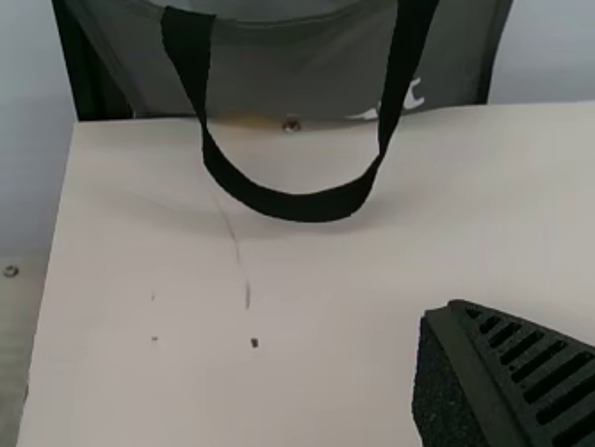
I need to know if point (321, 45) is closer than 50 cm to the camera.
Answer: Yes
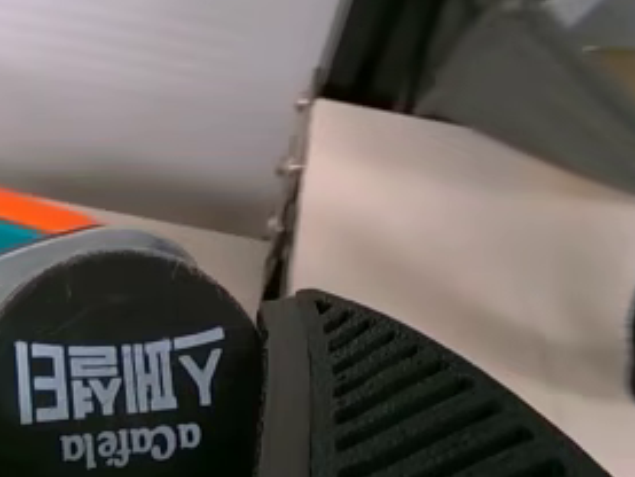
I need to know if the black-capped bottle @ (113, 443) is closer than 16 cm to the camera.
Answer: Yes
